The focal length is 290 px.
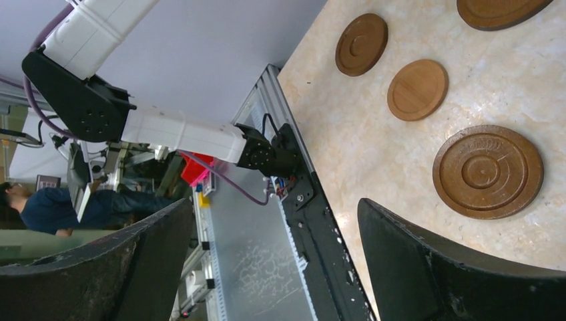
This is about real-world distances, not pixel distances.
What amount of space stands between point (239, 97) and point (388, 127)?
0.508m

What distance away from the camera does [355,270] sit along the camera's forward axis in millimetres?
469

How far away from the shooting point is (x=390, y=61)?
0.464m

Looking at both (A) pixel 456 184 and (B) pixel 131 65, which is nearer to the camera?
(A) pixel 456 184

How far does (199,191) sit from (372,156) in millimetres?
685

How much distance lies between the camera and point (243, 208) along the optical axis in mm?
774

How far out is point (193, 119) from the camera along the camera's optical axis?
19.17 inches

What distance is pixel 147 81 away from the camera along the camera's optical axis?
72.0cm

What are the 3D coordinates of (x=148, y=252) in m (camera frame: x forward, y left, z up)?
(0.094, 0.044, -0.029)

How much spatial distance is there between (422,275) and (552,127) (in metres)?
0.324

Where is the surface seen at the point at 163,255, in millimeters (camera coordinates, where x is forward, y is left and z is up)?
(106, 44, -34)

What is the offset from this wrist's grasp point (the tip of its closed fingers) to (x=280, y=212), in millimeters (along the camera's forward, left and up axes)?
(492, 2, -90)

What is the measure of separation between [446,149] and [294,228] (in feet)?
1.086

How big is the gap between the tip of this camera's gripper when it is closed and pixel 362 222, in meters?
0.044

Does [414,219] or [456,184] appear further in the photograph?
[414,219]

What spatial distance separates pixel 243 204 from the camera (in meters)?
0.777

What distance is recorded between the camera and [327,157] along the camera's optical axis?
0.554 meters

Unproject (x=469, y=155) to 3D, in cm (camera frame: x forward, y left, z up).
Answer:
(34.5, -22.5, 0.8)

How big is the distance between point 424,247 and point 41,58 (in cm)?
41.7

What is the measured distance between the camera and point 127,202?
8.870ft

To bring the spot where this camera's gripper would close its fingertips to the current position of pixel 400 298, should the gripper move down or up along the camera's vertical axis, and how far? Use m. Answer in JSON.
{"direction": "down", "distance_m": 0.025}

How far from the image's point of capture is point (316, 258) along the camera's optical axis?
532 millimetres

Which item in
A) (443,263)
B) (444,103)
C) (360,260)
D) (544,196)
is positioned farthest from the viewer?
(360,260)

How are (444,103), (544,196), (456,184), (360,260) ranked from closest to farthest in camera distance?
(544,196), (456,184), (444,103), (360,260)

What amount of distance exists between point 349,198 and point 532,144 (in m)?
0.261

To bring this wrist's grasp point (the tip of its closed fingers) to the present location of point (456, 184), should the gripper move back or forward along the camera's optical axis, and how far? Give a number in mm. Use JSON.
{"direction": "forward", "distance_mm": 202}

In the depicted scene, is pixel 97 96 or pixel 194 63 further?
pixel 194 63
